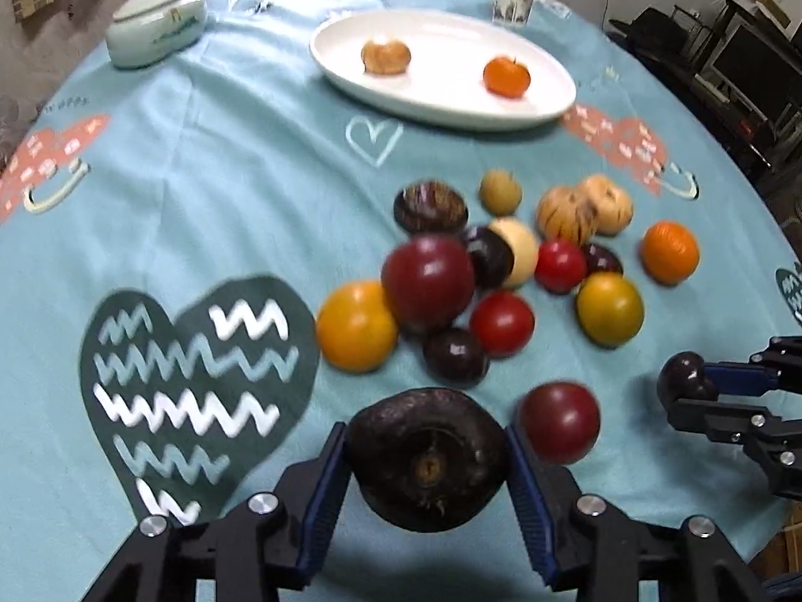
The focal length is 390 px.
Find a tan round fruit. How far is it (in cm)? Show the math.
Position in the image: (521, 240)
Edge pixels: (509, 218), (524, 281)
Size in pixels = √((524 − 509)² + (281 − 218)²) = 65 px
Physical size ≈ 3.6 cm
Distance from the camera = focal length × physical size / size in pixels = 390 × 3.6 / 65 = 21.6 cm
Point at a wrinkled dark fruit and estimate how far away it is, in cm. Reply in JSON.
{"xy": [427, 456], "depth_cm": 10.4}
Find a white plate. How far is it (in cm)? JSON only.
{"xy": [442, 90], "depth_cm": 29.7}
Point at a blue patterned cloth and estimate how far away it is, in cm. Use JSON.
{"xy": [127, 331], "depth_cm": 16.0}
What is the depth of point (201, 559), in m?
0.06
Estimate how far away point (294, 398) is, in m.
0.17
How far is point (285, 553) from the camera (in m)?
0.06
